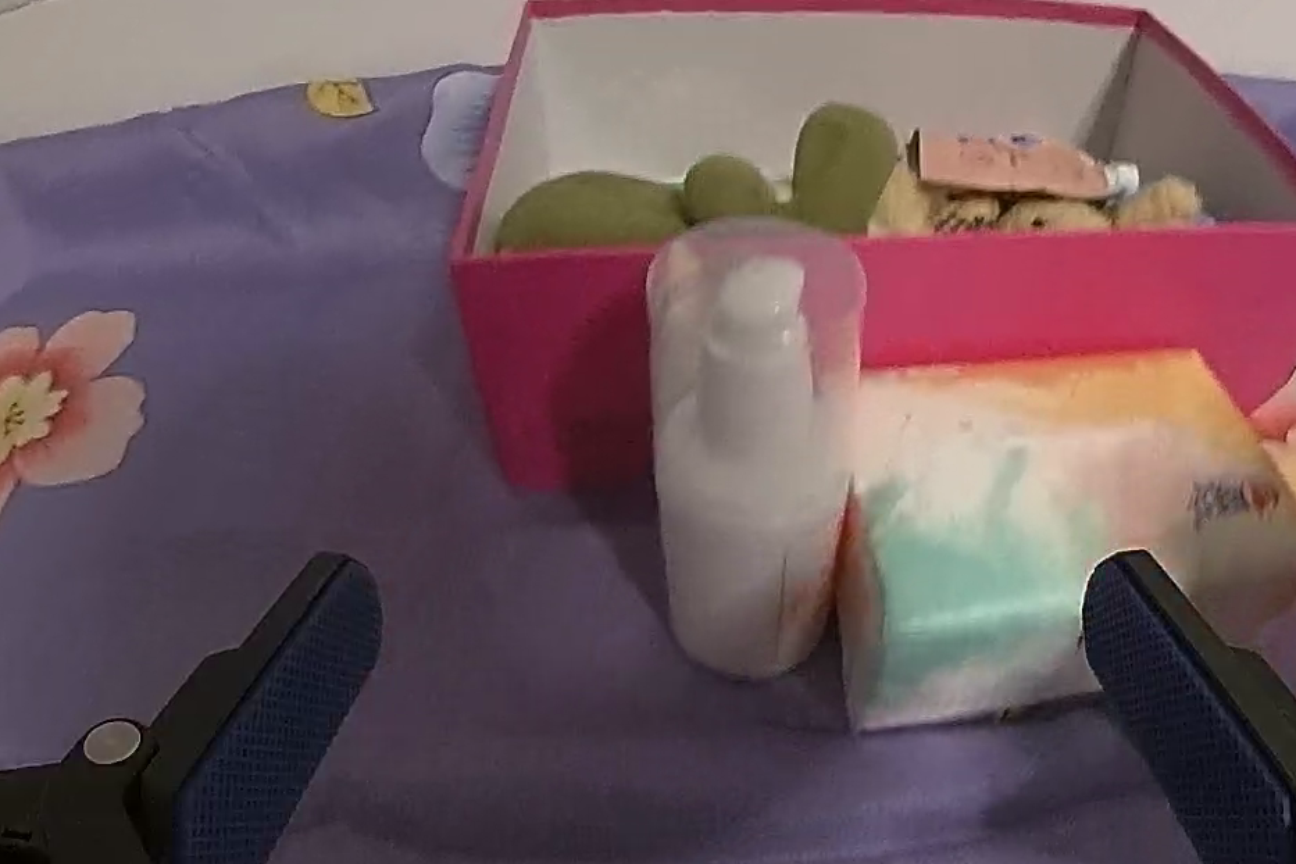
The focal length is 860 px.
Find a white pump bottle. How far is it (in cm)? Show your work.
Position in the image: (748, 449)
Edge pixels: (652, 449), (854, 449)
Size in the image = 854 - 652 = 202 px
True size ≈ 4.5 cm
Depth = focal length · true size / size in the image = 860 · 4.5 / 202 = 19.2 cm
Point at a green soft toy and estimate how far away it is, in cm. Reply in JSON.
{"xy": [699, 192], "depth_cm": 24.0}
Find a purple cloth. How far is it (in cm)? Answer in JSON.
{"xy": [172, 309], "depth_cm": 34.8}
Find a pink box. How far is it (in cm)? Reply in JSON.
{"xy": [909, 309], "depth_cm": 22.8}
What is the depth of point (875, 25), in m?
0.354
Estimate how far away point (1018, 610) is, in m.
0.177
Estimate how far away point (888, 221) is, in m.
0.260
